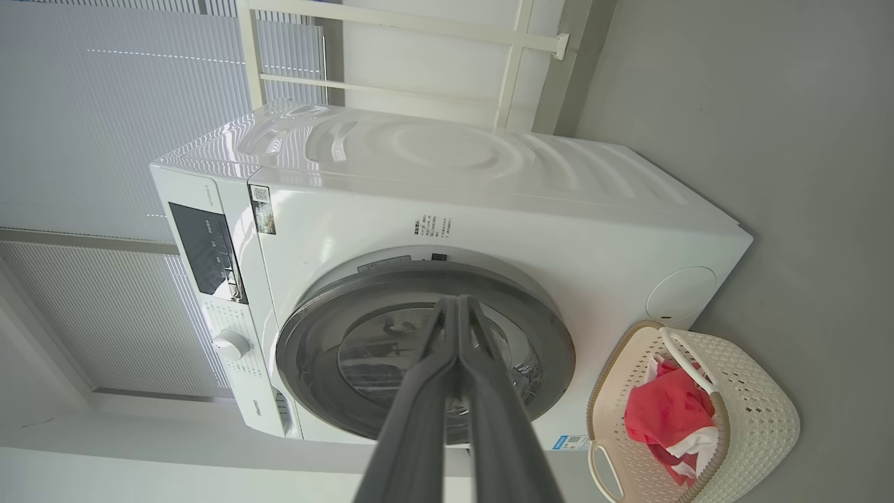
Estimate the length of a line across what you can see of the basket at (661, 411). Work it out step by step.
Physical span ≈ 29.3 cm
Opposite edges: (588, 411), (796, 411)
Apparent span = 796 − 588 = 208 px
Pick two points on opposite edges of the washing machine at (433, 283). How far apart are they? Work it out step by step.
Physical span ≈ 74.8 cm
Opposite edges: (184, 259), (701, 310)
Apparent span = √((701 − 184)² + (310 − 259)²) = 520 px
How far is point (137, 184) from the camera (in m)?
1.340
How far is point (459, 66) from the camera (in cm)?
107.1
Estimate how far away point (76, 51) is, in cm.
106.6
